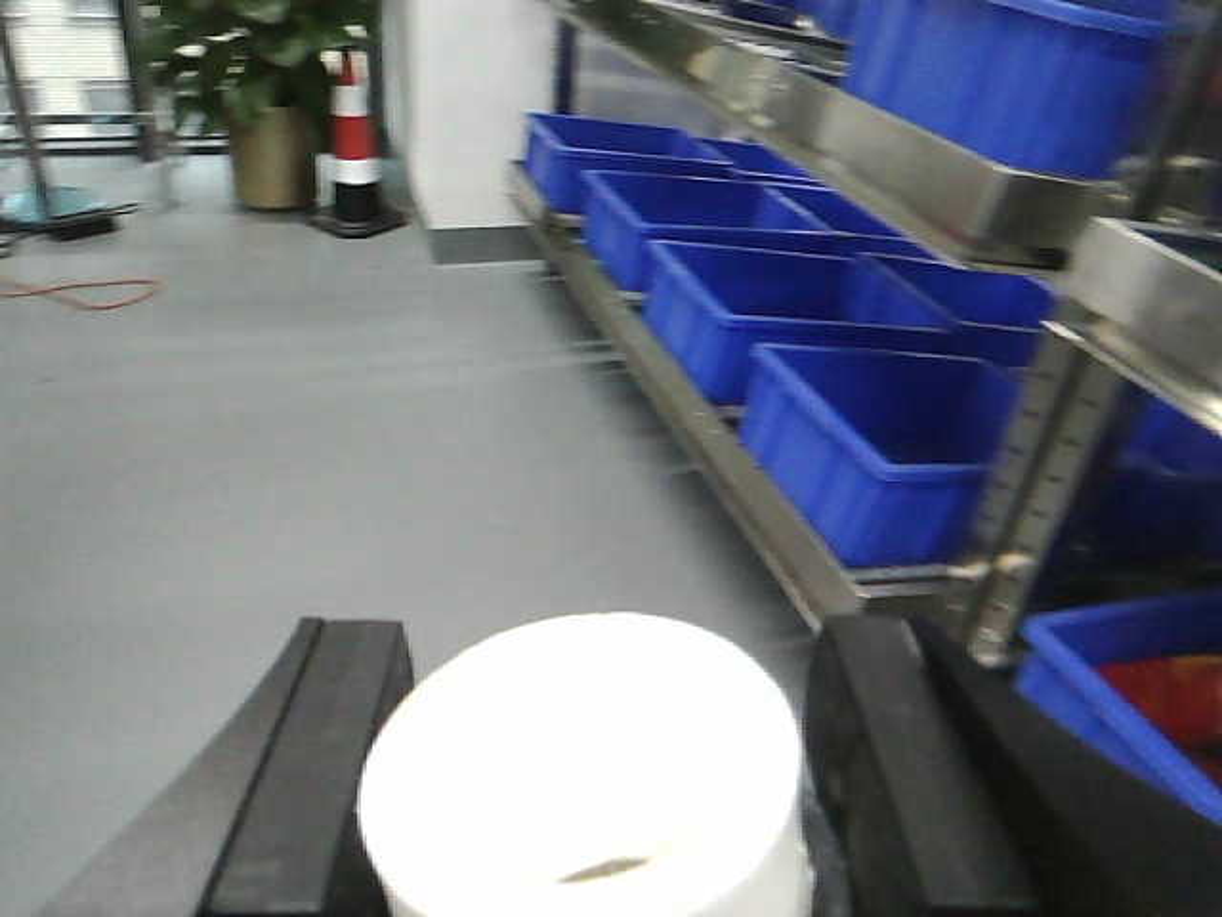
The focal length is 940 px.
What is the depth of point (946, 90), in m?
1.002
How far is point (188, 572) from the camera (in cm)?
167.2
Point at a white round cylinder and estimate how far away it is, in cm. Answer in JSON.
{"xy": [596, 765], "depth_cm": 11.3}
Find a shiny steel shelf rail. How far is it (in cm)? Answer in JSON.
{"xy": [808, 572], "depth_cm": 124.3}
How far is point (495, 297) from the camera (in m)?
2.636
